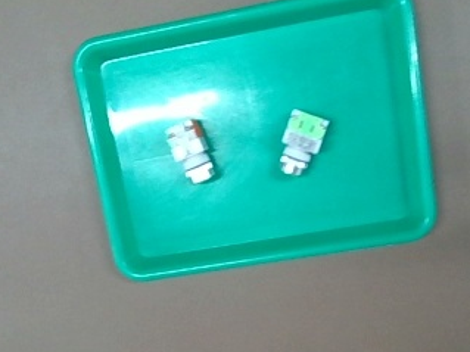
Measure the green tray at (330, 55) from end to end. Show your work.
True size ≈ 33.7 cm
Edge pixels: (96, 170), (424, 104)
Apparent size = √((424 − 96)² + (170 − 104)²) = 335 px
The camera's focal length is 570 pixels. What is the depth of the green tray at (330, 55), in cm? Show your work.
Depth = focal length × true size ÷ apparent size = 570 × 33.7 ÷ 335 = 57.3 cm
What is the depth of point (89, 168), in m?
0.617
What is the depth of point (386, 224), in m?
0.597
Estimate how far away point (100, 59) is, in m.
0.587
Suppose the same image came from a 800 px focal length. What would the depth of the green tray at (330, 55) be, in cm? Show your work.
Depth = focal length × true size ÷ apparent size = 800 × 33.7 ÷ 335 = 80.5 cm
